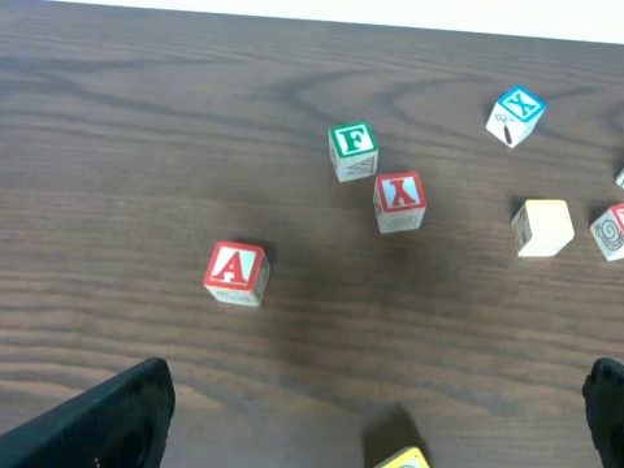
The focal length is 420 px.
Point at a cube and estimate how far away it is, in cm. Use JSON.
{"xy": [519, 109], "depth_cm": 33.4}
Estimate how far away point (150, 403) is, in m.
0.089
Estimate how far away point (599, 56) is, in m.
0.415
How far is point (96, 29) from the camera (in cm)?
38.8
